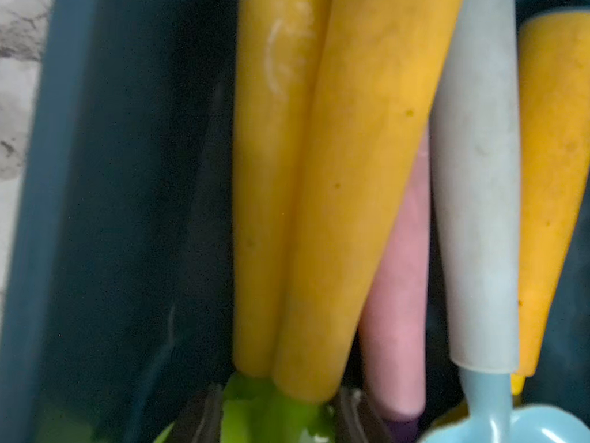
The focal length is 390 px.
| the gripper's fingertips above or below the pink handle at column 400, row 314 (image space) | below |
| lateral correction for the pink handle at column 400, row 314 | right |
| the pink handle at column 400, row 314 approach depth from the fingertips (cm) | 1.4 |
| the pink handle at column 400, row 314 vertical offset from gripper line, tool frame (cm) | up by 1.5 |
